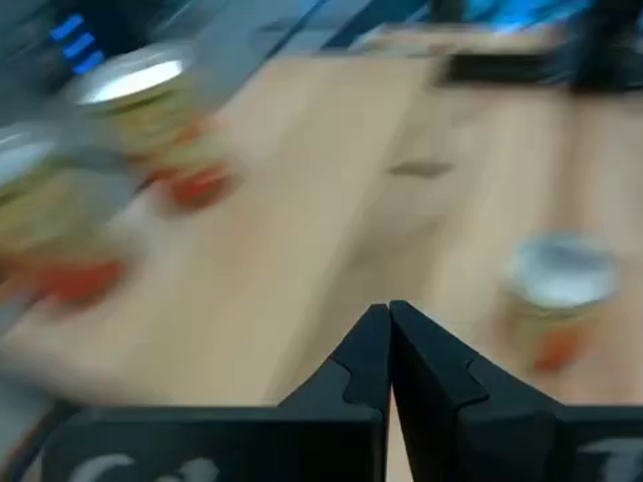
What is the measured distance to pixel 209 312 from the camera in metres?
0.27

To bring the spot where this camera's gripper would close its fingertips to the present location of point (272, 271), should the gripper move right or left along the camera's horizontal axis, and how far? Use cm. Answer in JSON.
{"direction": "left", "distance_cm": 4.7}

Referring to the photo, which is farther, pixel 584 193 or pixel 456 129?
pixel 456 129

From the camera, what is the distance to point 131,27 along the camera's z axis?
2945 millimetres

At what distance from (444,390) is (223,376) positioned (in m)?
0.19

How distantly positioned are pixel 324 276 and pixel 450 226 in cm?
24.6

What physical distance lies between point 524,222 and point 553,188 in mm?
64

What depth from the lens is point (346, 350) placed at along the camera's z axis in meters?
0.08

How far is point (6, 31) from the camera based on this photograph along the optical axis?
269.1 cm

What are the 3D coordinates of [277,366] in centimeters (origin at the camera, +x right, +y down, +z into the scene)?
(-2.3, 6.6, 23.1)

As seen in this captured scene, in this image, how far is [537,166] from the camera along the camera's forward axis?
1.629ft

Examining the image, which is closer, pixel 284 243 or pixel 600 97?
pixel 284 243

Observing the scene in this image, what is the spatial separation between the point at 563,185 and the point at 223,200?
372mm

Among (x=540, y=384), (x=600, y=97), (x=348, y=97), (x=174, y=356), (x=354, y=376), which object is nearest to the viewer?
(x=354, y=376)

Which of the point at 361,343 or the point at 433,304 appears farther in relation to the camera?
the point at 433,304

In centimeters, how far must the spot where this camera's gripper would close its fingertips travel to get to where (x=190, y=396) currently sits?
15.9

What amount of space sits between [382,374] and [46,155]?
234 mm

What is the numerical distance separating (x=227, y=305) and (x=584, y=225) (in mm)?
368

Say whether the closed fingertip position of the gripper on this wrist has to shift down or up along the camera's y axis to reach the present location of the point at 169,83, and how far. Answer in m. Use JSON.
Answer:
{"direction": "up", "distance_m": 0.117}

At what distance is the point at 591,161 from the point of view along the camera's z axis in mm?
484

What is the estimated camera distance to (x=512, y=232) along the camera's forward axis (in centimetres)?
44.2

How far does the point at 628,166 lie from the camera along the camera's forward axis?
1.528 ft

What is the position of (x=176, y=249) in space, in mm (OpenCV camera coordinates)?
(-101, 6, 308)

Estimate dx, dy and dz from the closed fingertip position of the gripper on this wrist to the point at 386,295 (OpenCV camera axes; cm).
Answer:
(4.8, 3.3, 31.7)

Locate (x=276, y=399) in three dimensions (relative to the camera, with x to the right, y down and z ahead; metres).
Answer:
(-0.022, 0.080, 0.218)

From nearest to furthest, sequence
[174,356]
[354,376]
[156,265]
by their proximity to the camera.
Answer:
1. [354,376]
2. [174,356]
3. [156,265]

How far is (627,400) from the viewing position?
313mm
